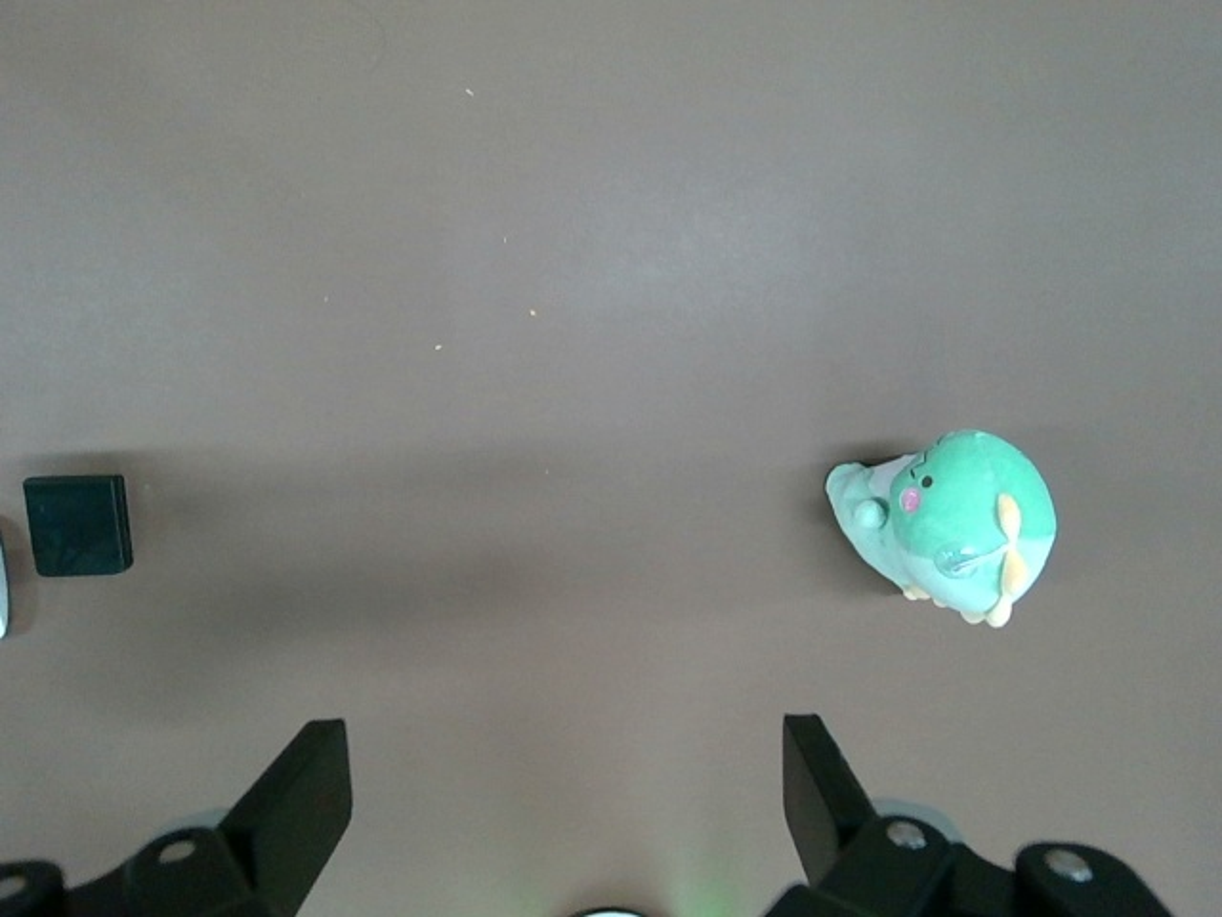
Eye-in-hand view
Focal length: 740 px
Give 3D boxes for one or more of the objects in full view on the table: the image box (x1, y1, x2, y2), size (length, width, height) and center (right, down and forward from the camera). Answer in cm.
- turquoise plush toy: [827, 430, 1056, 627], [12.0, 9.2, 18.3], [23.2, 3.4, 55.2] cm

